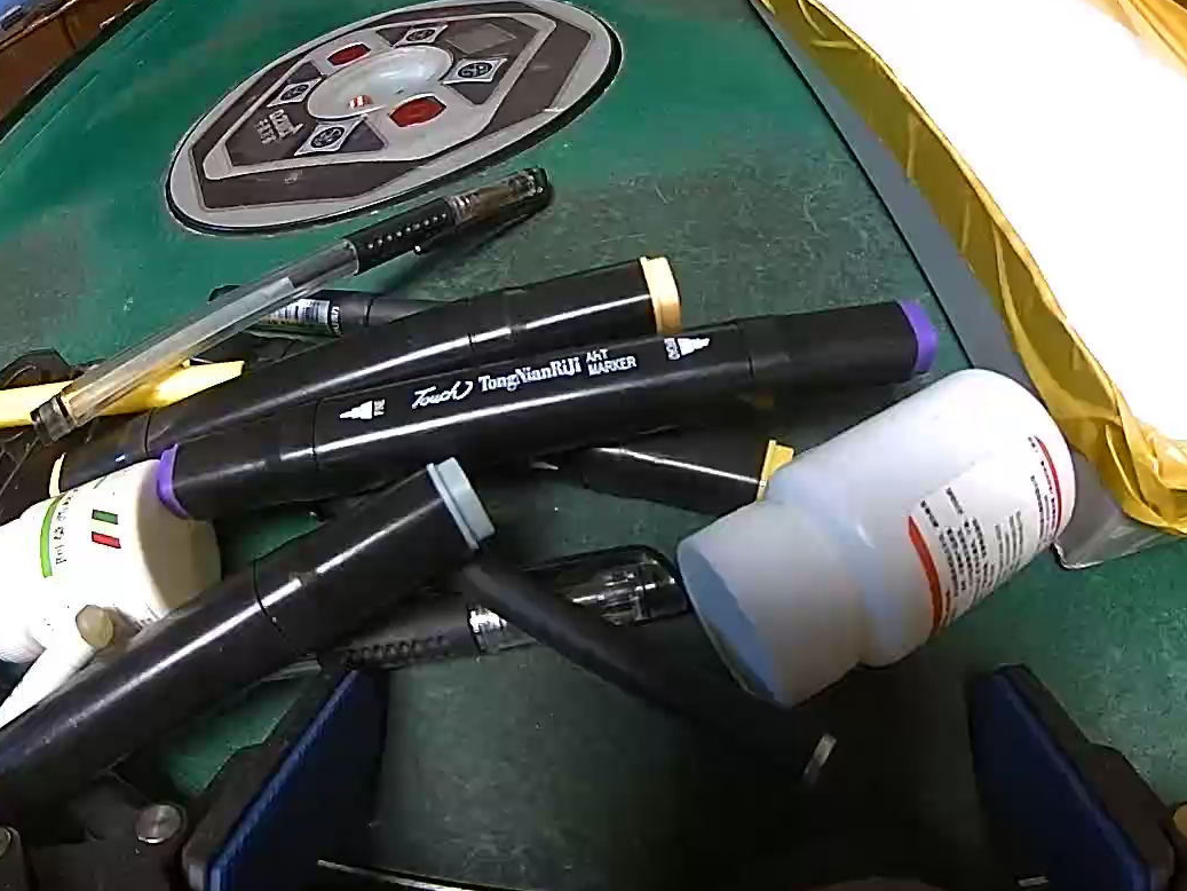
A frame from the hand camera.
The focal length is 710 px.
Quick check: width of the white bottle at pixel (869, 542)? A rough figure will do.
3 cm
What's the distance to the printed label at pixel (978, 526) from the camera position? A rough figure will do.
10 cm
